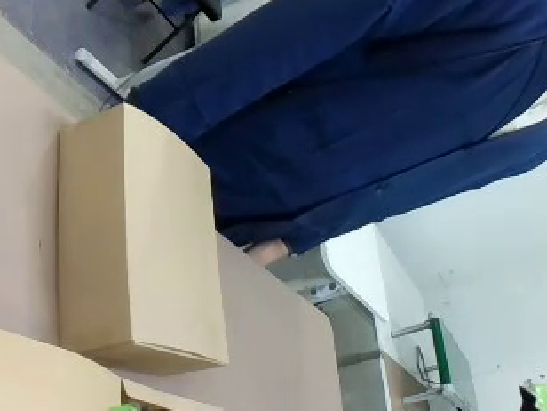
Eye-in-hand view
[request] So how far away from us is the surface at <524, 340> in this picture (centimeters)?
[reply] 346.3 centimeters
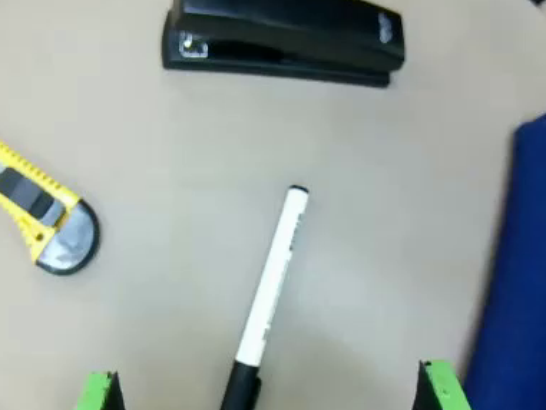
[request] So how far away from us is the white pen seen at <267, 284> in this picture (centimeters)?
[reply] 24.0 centimeters
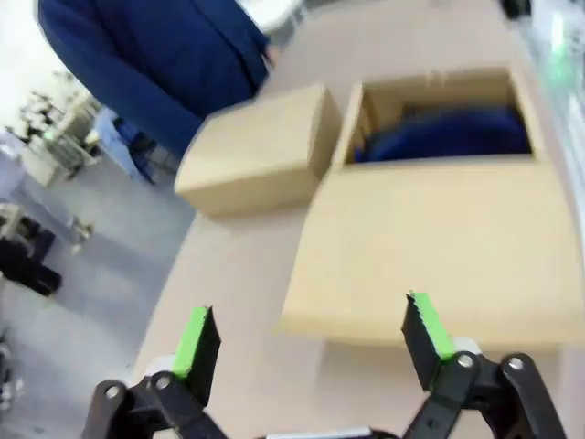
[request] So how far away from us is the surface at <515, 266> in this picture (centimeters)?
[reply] 20.2 centimeters
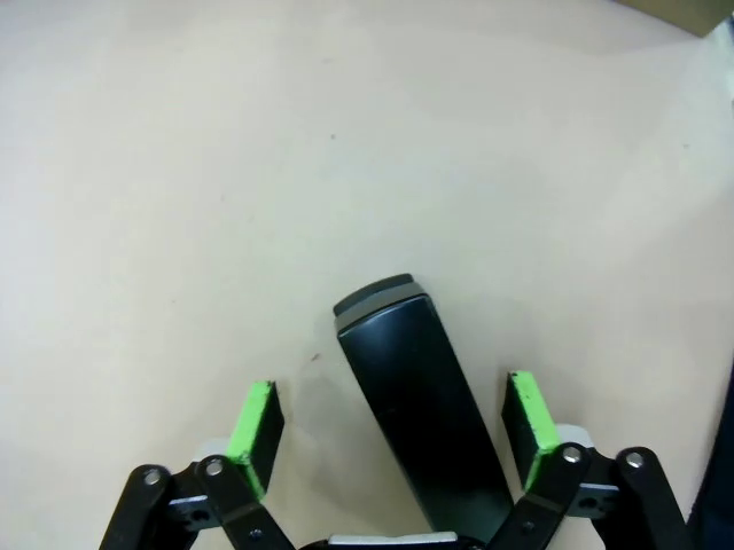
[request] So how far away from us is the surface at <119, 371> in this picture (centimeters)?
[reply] 15.9 centimeters
